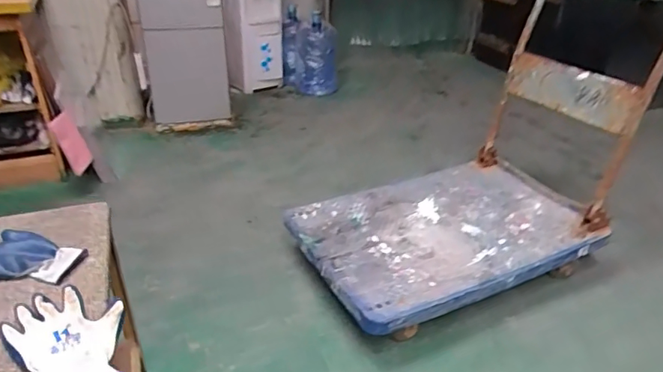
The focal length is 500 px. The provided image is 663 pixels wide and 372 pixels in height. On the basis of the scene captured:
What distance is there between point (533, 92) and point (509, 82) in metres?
0.10

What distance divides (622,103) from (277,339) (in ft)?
3.89

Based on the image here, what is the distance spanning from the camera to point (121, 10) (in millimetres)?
2239

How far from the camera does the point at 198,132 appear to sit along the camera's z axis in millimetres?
2505

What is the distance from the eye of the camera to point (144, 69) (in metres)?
2.43

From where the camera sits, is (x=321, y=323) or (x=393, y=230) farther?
(x=393, y=230)

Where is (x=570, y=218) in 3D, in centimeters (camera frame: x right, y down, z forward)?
(76.2, 10.6, 158.5)

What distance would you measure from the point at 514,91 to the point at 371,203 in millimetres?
658

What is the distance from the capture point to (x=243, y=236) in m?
1.93

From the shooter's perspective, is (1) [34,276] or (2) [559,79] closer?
(1) [34,276]

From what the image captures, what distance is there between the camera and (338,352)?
4.324ft

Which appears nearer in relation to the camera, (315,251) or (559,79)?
(315,251)

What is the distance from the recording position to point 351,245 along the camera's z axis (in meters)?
1.49

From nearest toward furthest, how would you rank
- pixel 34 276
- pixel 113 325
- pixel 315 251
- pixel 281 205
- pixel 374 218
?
pixel 113 325, pixel 34 276, pixel 315 251, pixel 374 218, pixel 281 205

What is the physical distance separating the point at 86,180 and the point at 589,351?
1.86 meters

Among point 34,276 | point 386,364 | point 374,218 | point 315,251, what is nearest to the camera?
point 34,276

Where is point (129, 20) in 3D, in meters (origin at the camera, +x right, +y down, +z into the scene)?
(-0.904, -0.744, 2.300)

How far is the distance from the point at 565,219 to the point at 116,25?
79.59 inches

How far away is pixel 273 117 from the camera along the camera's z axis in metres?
2.65

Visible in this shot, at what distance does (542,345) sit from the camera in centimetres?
134.1

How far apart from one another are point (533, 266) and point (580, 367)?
28.3 cm

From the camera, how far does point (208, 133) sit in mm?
2442

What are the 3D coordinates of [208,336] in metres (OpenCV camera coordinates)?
(-0.328, 0.404, 1.359)
